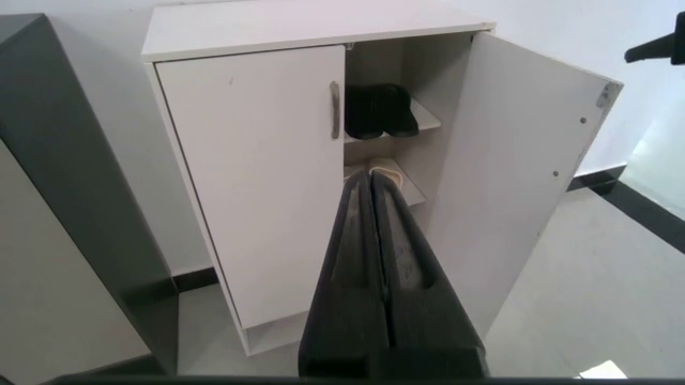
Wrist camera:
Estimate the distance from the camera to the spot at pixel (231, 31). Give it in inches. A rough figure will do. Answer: 14 in or so.
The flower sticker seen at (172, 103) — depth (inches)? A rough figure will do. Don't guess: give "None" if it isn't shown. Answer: None
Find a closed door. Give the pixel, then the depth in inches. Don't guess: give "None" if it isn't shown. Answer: (257, 183), 17 in
